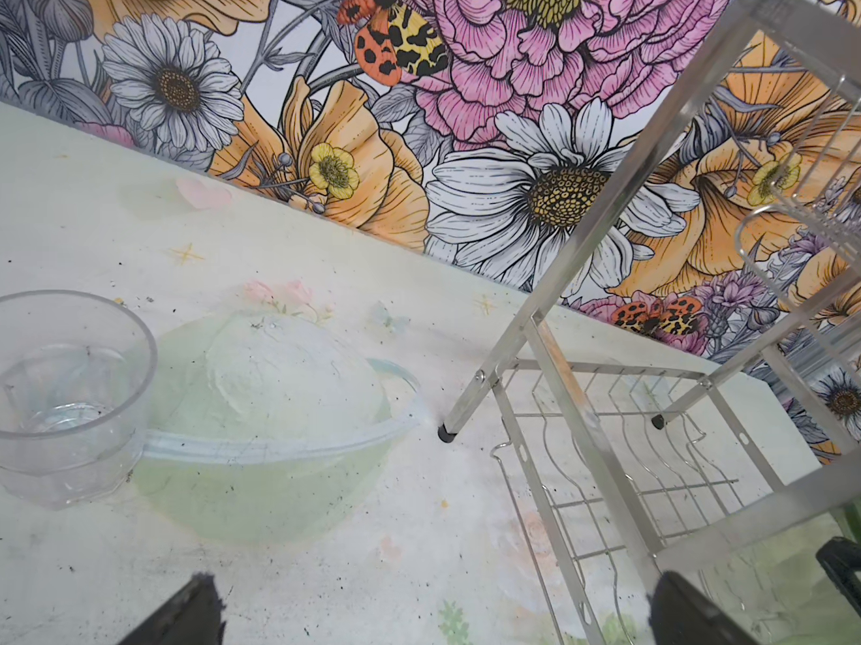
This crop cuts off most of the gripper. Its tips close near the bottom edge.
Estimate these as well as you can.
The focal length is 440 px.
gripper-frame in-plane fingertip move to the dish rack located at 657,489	Right 9.3 inches, down 9.6 inches
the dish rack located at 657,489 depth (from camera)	18.4 inches
